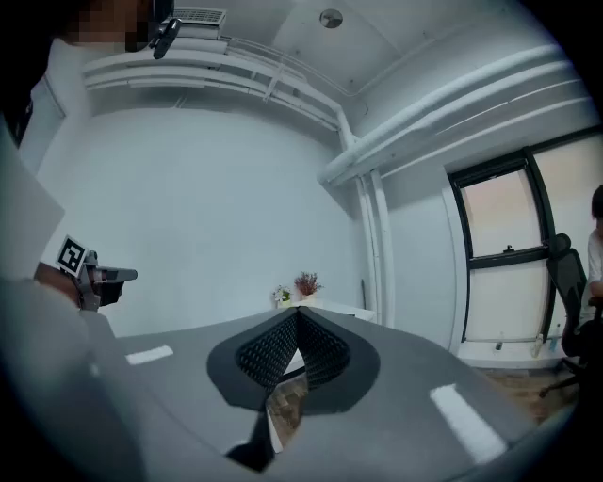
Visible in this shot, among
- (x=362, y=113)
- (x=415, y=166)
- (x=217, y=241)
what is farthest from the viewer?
(x=362, y=113)

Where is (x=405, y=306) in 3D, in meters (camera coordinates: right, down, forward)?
(1.059, 0.689, 1.175)

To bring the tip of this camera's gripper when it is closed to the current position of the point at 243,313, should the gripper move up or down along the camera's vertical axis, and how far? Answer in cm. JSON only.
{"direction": "down", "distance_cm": 50.8}

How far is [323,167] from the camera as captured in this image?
1.639m

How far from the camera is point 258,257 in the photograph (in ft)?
3.583

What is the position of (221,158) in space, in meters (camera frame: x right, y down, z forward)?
(-0.677, -0.685, 1.028)

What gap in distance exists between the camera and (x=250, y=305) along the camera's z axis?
0.994 metres

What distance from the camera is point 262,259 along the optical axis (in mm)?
1106

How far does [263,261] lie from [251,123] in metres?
1.411

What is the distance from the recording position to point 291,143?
4.711ft

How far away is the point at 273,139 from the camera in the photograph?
1.321 metres

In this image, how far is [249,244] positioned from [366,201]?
121.2 cm

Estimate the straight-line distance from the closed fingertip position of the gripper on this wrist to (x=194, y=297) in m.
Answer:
1.068

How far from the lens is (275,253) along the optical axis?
3.833ft

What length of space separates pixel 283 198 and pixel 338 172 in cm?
65.1

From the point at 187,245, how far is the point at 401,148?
1.842m

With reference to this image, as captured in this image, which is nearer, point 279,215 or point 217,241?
point 217,241

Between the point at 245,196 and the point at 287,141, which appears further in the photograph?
the point at 287,141

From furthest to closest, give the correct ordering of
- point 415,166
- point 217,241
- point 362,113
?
point 362,113 > point 415,166 > point 217,241

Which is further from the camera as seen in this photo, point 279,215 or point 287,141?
point 287,141

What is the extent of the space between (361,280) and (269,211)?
1.375 metres

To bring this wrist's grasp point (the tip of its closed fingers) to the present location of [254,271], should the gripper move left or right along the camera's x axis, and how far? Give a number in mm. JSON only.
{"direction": "left", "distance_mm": 354}

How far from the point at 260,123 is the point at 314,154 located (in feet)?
2.356

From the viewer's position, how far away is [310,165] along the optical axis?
153.0cm

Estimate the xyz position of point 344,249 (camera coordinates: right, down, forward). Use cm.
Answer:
(49.8, 13.0, 160.4)

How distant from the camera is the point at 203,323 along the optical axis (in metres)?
0.799

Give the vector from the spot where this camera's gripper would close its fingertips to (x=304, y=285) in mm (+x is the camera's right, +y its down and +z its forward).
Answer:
(36, 335, 1032)
